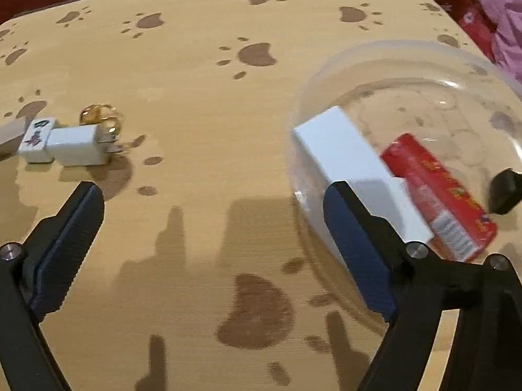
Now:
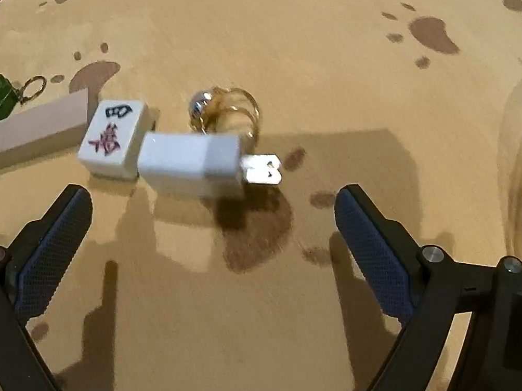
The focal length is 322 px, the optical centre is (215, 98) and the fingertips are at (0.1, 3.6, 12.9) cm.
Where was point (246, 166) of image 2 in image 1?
[105, 142]
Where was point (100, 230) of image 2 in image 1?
[29, 195]
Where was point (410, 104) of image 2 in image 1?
[221, 102]
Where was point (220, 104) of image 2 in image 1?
[98, 115]
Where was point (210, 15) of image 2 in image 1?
[104, 65]
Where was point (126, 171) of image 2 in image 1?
[46, 155]
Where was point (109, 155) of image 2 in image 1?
[35, 146]
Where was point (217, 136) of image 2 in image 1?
[88, 126]
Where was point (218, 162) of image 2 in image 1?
[85, 137]
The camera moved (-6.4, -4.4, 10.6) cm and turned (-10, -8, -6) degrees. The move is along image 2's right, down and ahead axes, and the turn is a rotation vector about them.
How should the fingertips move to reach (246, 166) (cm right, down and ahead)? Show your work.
Match in image 1: (105, 142)
Lens distortion: too large to triangulate
Depth by eye ≈ 13.0 cm
Right of the camera = (x − centre x) × depth ÷ focal length = (246 − 215) × 13.0 ÷ 322 = 1.3 cm
Down from the camera = (y − centre y) × depth ÷ focal length = (166 − 98) × 13.0 ÷ 322 = 2.7 cm
Offset = (right, down, depth) − fingertips = (1.3, 2.7, 13.0) − (0.1, 3.6, 12.9) = (1.2, -0.9, 0.1) cm
Between the fingers? yes
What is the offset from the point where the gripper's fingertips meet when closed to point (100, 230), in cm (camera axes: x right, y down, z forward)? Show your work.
Match in image 1: (29, 195)
Lens distortion: large, but it has little effect on this depth
With the camera's turn undone = (29, 195) rotated by (10, 8, 6) degrees = (84, 116)
Shift in y = 116 − 230 = -114 px
Pixels from centre = 116 − 98 = 18 px
Depth = (focal length × move down − pixels from centre × move ahead) ÷ shift = (322 × (-4.4) − 18 × 10.6) ÷ (-114) = (-1416.8 − 190.8) ÷ (-114) = -1607.6 ÷ (-114) = 14.1 cm
Right of the camera ≈ -5.6 cm
Down from the camera ≈ 6.4 cm
Offset = (right, down, depth) − fingertips = (-5.6, 6.4, 14.1) − (0.1, 3.6, 12.9) = (-5.7, 2.8, 1.2) cm
Between the fingers? no
